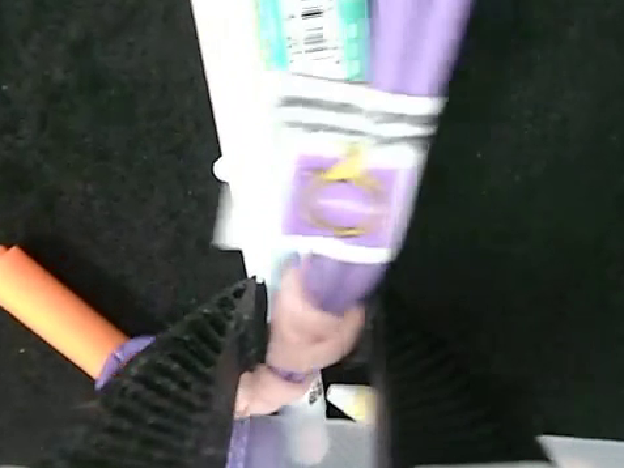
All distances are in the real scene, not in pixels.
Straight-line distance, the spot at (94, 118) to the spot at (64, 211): 2.4 cm.
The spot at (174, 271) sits 14.3 cm from the camera.
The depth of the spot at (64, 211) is 13.8 cm.
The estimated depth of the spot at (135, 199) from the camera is 13.6 cm.
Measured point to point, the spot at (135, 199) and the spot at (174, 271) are 2.0 cm apart.
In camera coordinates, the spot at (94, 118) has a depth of 12.9 cm.
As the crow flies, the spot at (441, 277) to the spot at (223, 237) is 5.2 cm.
